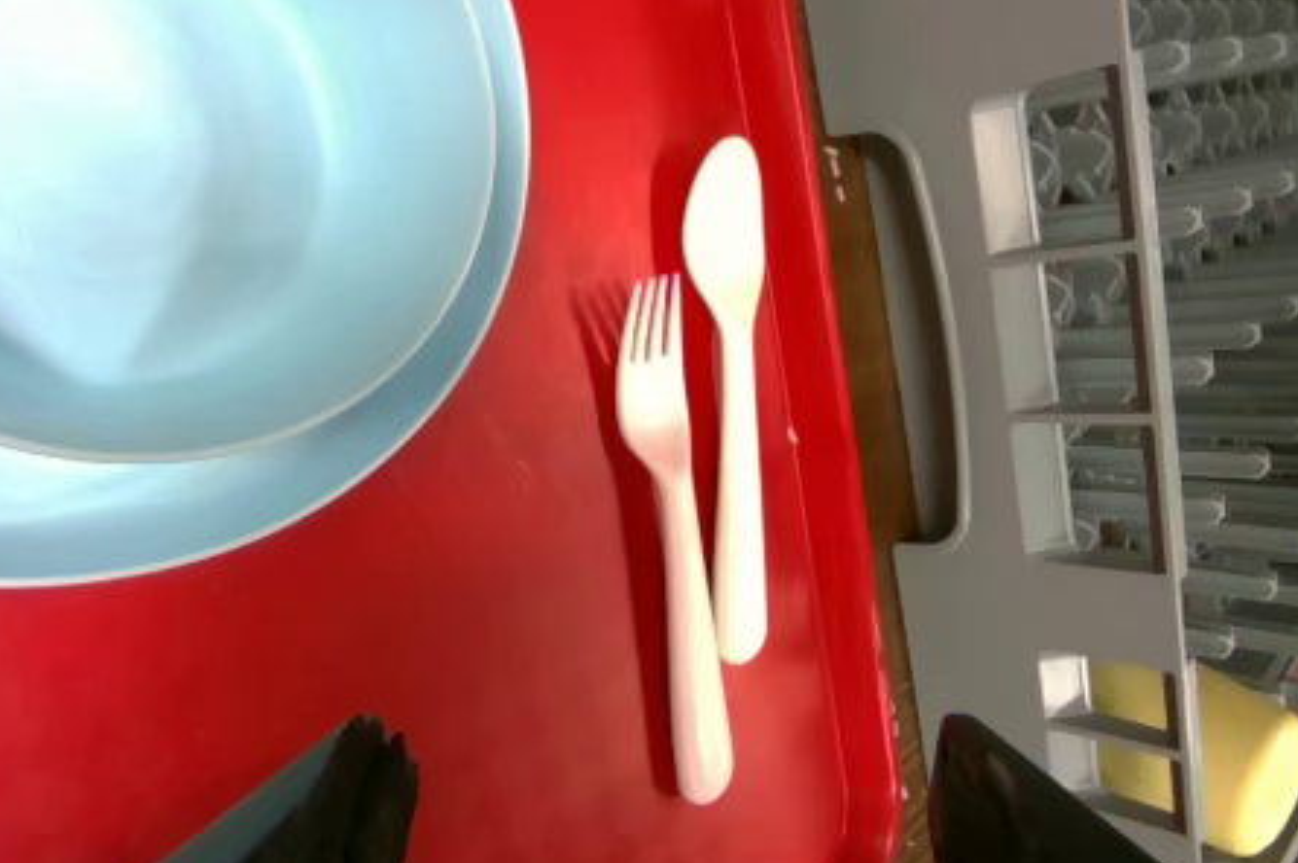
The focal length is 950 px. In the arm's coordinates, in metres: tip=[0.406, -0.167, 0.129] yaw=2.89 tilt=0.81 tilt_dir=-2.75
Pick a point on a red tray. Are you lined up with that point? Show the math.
Red tray: at (77, 715)
Where the gripper would land if it went straight down: (246, 582)
Error right in the picture ≈ -0.031 m
Error up in the picture ≈ -0.023 m
Picture right, in the arm's axes = (cos(yaw), sin(yaw)) = (cos(2.89), sin(2.89)) = (-0.969, 0.249)
Picture up, in the arm's axes = (-sin(yaw), cos(yaw)) = (-0.249, -0.969)
Move = error right · picture right + error up · picture up = -0.031 · (-0.969, 0.249) + (-0.023) · (-0.249, -0.969) = (0.036, 0.015) m
Goal = tip + move = (0.406, -0.167) + (0.036, 0.015) = (0.442, -0.152) m
Distance to move = √(0.036² + 0.015²) = 0.039 m
Lined up (within 0.02 m)? 0.039 ≥ 0.02, so no
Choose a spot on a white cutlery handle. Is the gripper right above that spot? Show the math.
White cutlery handle: at (701, 712)
Where the gripper would land if it went straight down: (246, 582)
Error right in the picture ≈ 0.126 m
Error up in the picture ≈ -0.050 m
Picture right, in the arm's axes = (cos(yaw), sin(yaw)) = (cos(2.89), sin(2.89)) = (-0.969, 0.249)
Picture up, in the arm's axes = (-sin(yaw), cos(yaw)) = (-0.249, -0.969)
Move = error right · picture right + error up · picture up = 0.126 · (-0.969, 0.249) + (-0.050) · (-0.249, -0.969) = (-0.110, 0.080) m
Goal = tip + move = (0.406, -0.167) + (-0.110, 0.080) = (0.296, -0.087) m
Distance to move = √((-0.110)² + 0.080²) = 0.136 m
Lined up (within 0.02 m)? 0.136 ≥ 0.02, so no
